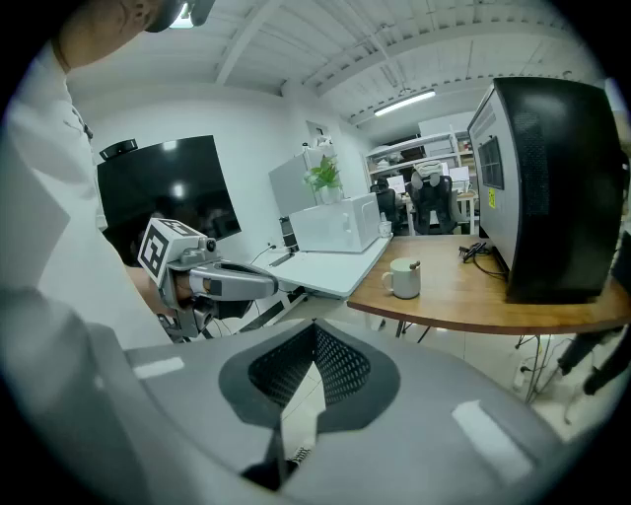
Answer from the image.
In this image, the depth of the spoon handle at (x=414, y=265) is roughly 0.33 metres.
In this image, the depth of the spot at pixel (x=364, y=246) is roughly 0.68 metres.
In this image, the depth of the spot at pixel (x=273, y=231) is roughly 1.52 metres.
